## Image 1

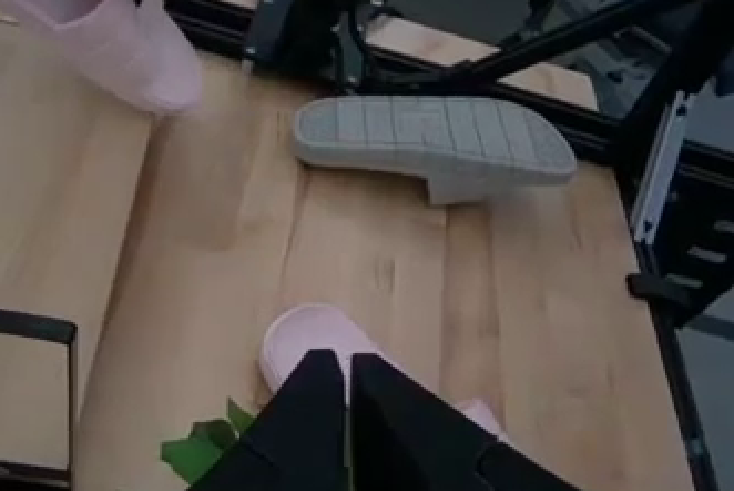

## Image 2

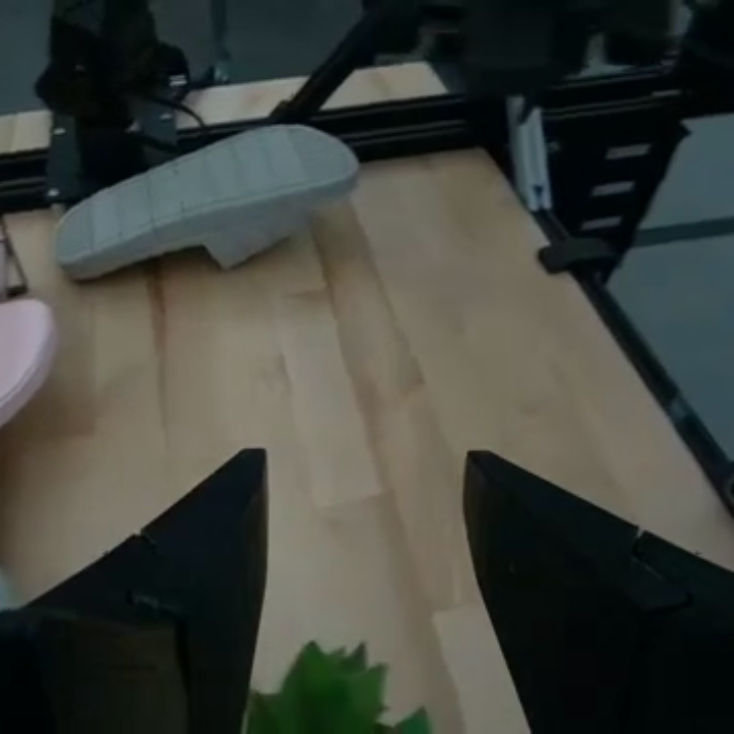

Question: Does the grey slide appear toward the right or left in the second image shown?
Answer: Left

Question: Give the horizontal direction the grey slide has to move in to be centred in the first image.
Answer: Left

